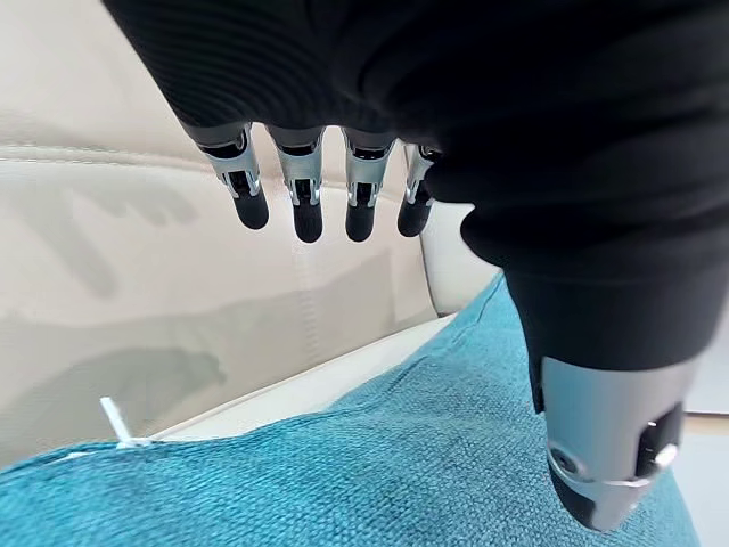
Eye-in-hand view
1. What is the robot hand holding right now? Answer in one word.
Nothing
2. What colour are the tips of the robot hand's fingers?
The fingertips are black.
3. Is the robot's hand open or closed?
It is open.
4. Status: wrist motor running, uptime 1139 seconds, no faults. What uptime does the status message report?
1139 seconds
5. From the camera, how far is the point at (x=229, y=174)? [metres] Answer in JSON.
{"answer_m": 0.135}
